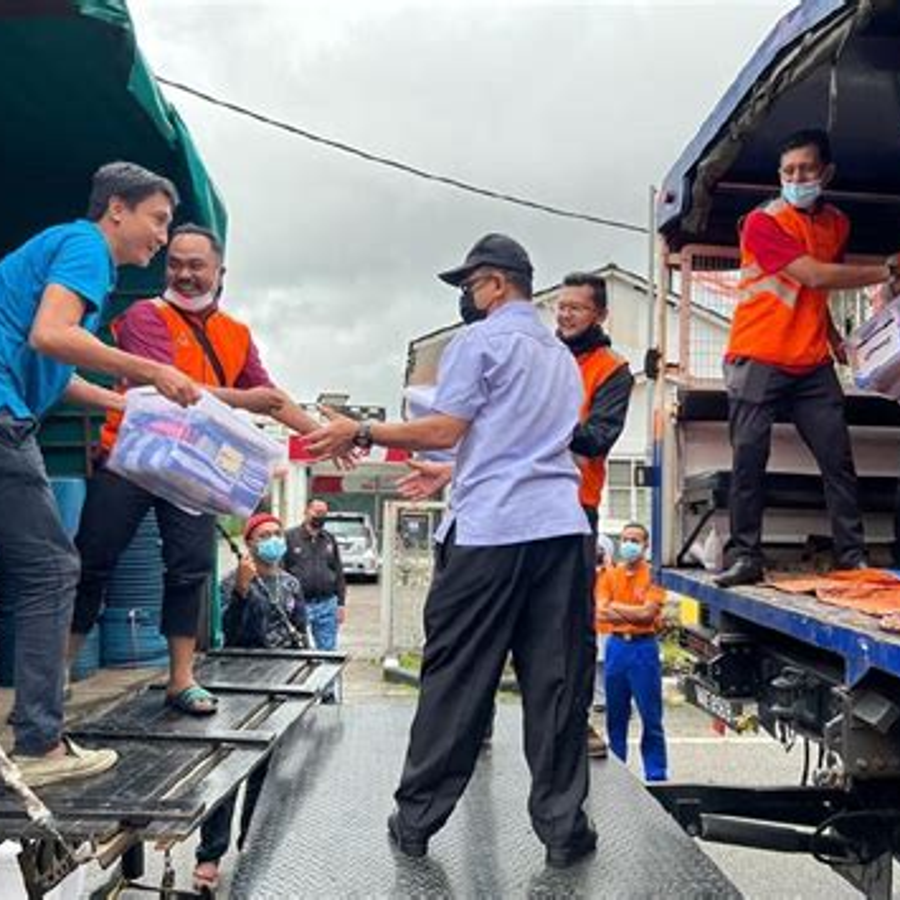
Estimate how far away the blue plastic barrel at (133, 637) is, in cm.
493.0
